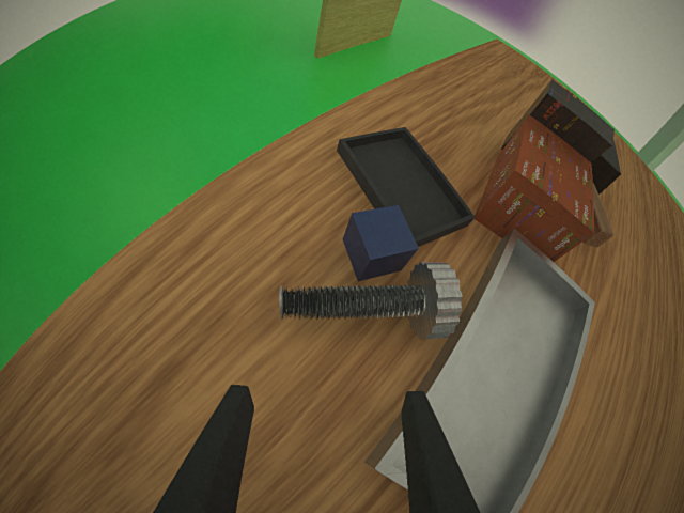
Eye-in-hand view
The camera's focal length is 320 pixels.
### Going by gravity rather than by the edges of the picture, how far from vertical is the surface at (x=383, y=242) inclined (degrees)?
about 90°

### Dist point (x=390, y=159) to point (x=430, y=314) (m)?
about 0.15 m

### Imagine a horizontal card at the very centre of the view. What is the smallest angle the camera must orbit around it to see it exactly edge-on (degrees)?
about 61°

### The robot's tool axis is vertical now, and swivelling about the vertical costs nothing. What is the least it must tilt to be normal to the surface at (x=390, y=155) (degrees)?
about 0°

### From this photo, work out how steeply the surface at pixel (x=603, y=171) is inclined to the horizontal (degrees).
about 90°

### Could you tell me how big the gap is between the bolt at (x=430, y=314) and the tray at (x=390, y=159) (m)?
about 0.02 m

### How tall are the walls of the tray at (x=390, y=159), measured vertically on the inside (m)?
about 0.01 m

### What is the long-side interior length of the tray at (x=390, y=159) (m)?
about 0.10 m

